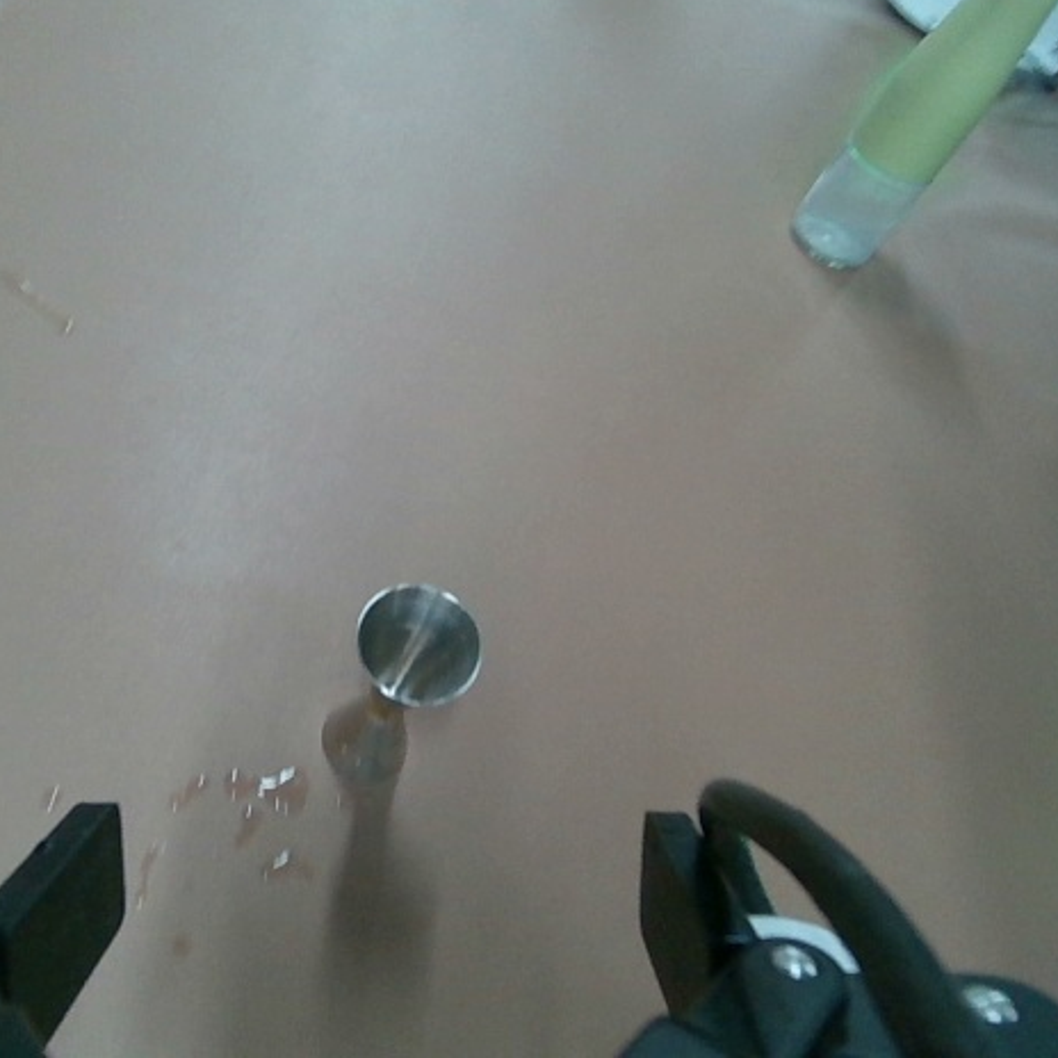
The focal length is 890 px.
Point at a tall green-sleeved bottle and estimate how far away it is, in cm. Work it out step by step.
Position in the image: (913, 126)
Edges: (892, 71), (970, 130)
Apparent size = √((970 − 892)² + (130 − 71)²) = 98 px
True size ≈ 7.0 cm
Distance from the camera = focal length × true size ÷ apparent size = 890 × 7.0 ÷ 98 = 63.6 cm
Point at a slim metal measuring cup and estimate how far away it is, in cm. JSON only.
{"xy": [420, 644], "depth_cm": 34.1}
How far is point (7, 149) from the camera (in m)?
0.570
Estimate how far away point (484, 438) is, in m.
0.538
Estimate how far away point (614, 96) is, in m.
0.783
